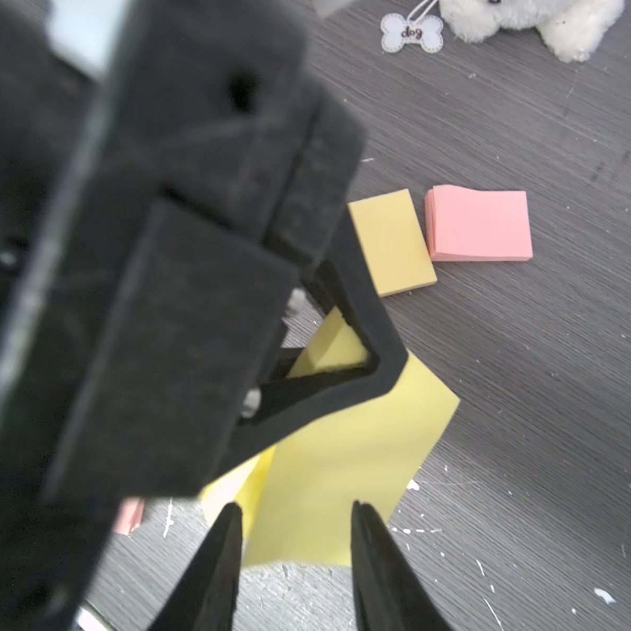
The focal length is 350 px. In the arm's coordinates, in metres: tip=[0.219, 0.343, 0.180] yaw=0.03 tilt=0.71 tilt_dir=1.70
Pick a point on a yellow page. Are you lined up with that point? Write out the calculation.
Yellow page: pixel (341, 469)
Where the gripper would land, going straight down: (311, 498)
Gap right in the image ≈ 0.010 m
Gap up in the image ≈ 0.008 m
Image right, in the arm's axes = (cos(yaw), sin(yaw)) = (cos(0.03), sin(0.03)) = (1.000, 0.030)
Image up, in the arm's axes = (-sin(yaw), cos(yaw)) = (-0.030, 1.000)
Move = gap right * image right + gap up * image up = 0.010 * (1.000, 0.030) + 0.008 * (-0.030, 1.000) = (0.010, 0.008) m
Goal = tip + move = (0.219, 0.343) + (0.010, 0.008) = (0.229, 0.351) m
Distance to move = sqrt(0.010^2 + 0.008^2) = 0.013 m
Lined up (within 0.02 m)? 0.013 < 0.02, so yes
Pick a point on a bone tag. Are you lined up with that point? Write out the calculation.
Bone tag: pixel (412, 33)
Where the gripper would land, going straight down: (311, 498)
Gap right in the image ≈ 0.082 m
Gap up in the image ≈ 0.332 m
Image right, in the arm's axes = (cos(yaw), sin(yaw)) = (cos(0.03), sin(0.03)) = (1.000, 0.030)
Image up, in the arm's axes = (-sin(yaw), cos(yaw)) = (-0.030, 1.000)
Move = gap right * image right + gap up * image up = 0.082 * (1.000, 0.030) + 0.332 * (-0.030, 1.000) = (0.072, 0.334) m
Goal = tip + move = (0.219, 0.343) + (0.072, 0.334) = (0.291, 0.677) m
Distance to move = sqrt(0.072^2 + 0.334^2) = 0.342 m
Lined up (within 0.02 m)? 0.342 >= 0.02, so no
